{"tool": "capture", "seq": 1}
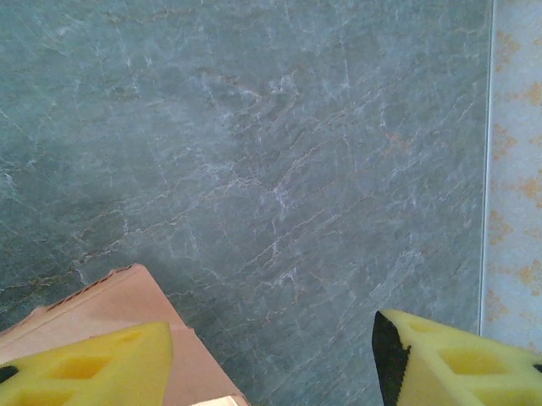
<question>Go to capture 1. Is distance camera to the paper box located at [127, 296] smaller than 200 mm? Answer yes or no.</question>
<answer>yes</answer>
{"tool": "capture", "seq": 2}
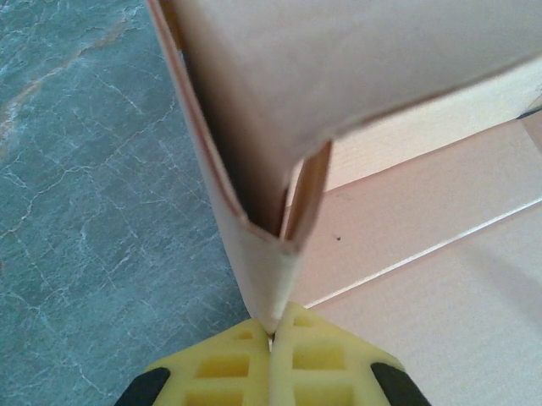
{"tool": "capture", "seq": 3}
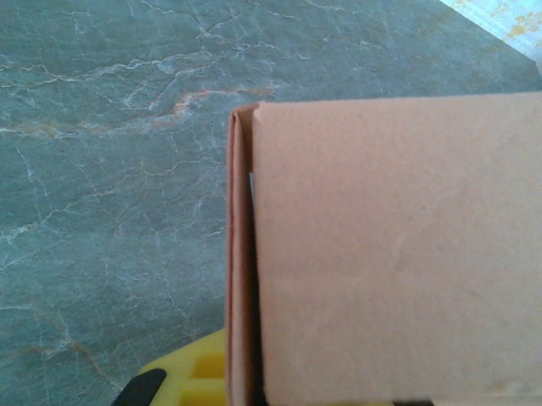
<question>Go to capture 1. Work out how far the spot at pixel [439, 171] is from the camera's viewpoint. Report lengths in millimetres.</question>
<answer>The estimated depth of the spot at pixel [439, 171] from the camera is 397 mm.</answer>
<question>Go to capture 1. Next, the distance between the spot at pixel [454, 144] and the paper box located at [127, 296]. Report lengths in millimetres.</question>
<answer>The distance separating the spot at pixel [454, 144] and the paper box located at [127, 296] is roughly 417 mm.</answer>
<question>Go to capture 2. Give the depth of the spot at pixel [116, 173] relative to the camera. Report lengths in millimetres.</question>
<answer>The depth at the spot at pixel [116, 173] is 140 mm.</answer>
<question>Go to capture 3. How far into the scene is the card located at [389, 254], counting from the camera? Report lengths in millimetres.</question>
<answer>The depth at the card located at [389, 254] is 39 mm.</answer>
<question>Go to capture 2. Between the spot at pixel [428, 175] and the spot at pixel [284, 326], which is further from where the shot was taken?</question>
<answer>Of the spot at pixel [284, 326] and the spot at pixel [428, 175], the one with the larger depth is the spot at pixel [428, 175].</answer>
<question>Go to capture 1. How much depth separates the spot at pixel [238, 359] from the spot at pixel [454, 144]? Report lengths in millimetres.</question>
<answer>Behind the spot at pixel [238, 359], at a greater camera distance, sits the spot at pixel [454, 144], by 148 mm.</answer>
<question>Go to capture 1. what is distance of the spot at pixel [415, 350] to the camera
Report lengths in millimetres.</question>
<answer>The camera sees the spot at pixel [415, 350] at a depth of 67 mm.</answer>
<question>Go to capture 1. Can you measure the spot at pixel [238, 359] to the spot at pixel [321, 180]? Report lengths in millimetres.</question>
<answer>The distance of the spot at pixel [238, 359] from the spot at pixel [321, 180] is about 162 mm.</answer>
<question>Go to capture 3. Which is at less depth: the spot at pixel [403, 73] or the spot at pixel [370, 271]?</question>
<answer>In the depth comparison of the spot at pixel [403, 73] and the spot at pixel [370, 271], the closer one is the spot at pixel [370, 271].</answer>
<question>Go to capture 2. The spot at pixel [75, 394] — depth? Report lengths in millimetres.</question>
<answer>Seen from the camera, the spot at pixel [75, 394] lies at a depth of 114 mm.</answer>
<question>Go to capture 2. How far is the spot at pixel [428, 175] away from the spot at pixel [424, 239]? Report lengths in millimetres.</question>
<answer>The segment joining the spot at pixel [428, 175] and the spot at pixel [424, 239] has a length of 28 mm.</answer>
